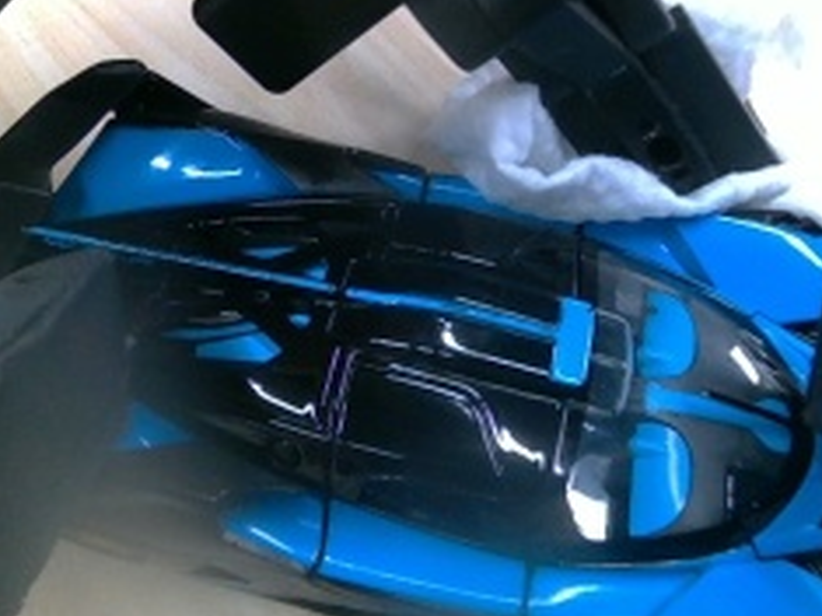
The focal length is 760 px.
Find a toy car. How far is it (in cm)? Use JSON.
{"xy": [466, 421], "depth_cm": 8.7}
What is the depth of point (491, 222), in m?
0.10
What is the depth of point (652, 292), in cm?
10.3
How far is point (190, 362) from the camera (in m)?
0.10
